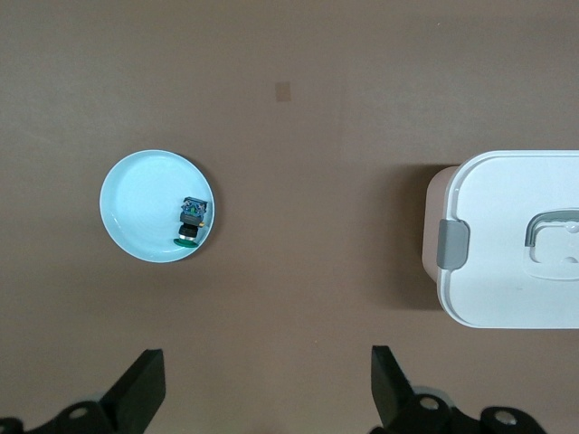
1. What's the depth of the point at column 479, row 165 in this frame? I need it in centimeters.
~43 centimeters
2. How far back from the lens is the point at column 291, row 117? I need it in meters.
~0.56 meters
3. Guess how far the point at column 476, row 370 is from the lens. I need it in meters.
~0.64 meters
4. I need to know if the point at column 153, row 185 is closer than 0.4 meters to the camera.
no
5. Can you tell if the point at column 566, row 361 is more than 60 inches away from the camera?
no
